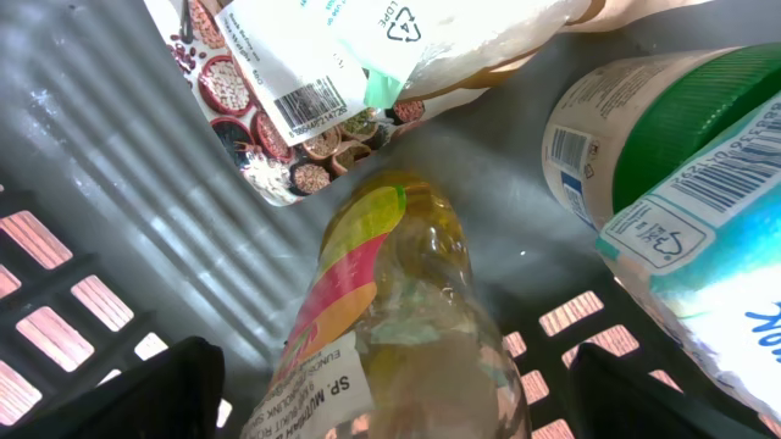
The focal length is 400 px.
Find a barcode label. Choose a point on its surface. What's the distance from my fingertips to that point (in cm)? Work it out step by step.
Where the fingertips would meet: at (387, 360), depth ≈ 9.5 cm
Barcode label: at (313, 103), depth ≈ 13.6 cm
Forward = object depth - fingertip depth = 13.6 - 9.5 = 4.1 cm
Right of the fingertips ≈ -2.6 cm
Down from the fingertips ≈ -7.4 cm
Straight-line distance = √(forward² + right² + down²) = √(4.1² + (-2.6)² + (-7.4)²) = 8.9 cm
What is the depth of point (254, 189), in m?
0.176
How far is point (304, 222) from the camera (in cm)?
18.1
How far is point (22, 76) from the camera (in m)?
0.159
